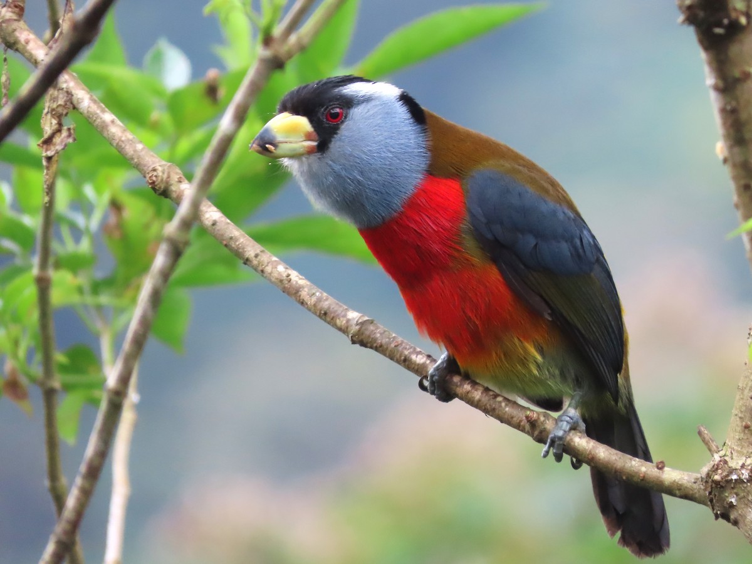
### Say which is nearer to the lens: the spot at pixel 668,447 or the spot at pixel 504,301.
the spot at pixel 504,301

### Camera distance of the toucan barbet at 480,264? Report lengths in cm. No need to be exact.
approximately 46cm

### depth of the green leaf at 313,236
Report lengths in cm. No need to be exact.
approximately 47cm

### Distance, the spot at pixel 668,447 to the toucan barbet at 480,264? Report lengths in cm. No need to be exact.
approximately 19cm

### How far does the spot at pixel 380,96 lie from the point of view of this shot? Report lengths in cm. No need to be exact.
approximately 49cm

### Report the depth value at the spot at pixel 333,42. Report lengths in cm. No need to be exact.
approximately 48cm

